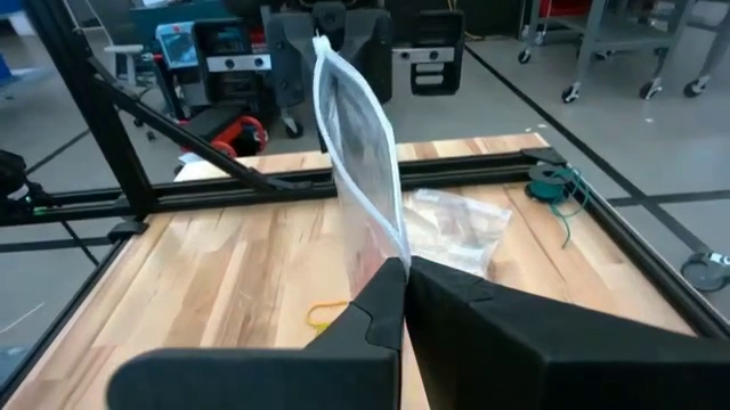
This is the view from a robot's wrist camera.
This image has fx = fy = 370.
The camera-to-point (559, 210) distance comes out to 57 cm.
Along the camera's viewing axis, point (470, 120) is 272 cm out.
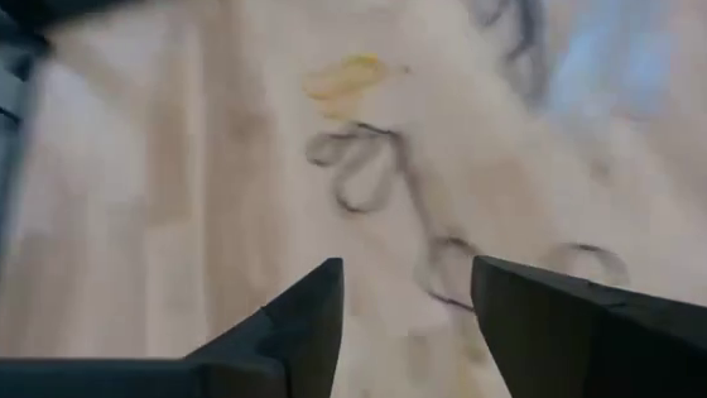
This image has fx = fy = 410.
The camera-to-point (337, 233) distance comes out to 31 cm.
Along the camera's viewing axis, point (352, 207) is 32 cm out.
